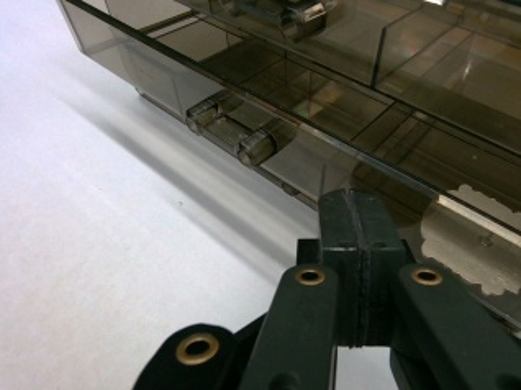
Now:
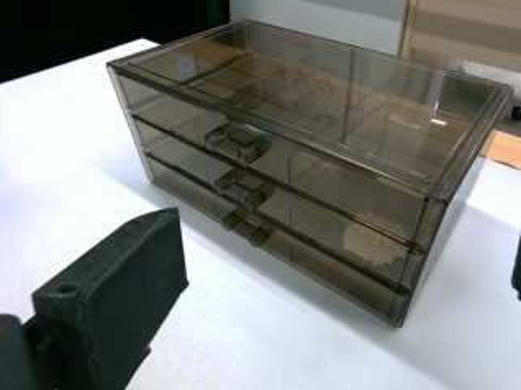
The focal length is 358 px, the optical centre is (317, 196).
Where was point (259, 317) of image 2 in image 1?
hidden
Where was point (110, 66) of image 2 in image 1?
out of view
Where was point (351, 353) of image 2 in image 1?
hidden
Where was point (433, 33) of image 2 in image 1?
out of view
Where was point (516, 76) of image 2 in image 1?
out of view
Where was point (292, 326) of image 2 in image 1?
hidden
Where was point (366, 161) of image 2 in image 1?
out of view
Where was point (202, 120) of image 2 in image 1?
out of view
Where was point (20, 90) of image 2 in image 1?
out of view
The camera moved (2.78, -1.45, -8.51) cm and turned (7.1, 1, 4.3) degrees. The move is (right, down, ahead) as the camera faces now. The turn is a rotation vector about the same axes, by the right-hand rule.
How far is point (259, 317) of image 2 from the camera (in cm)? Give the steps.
Match in image 1: hidden, so can't triangulate
Depth ~ 21.5 cm
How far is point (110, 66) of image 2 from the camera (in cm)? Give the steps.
Match in image 1: out of view, so can't triangulate
Depth ~ 23.3 cm
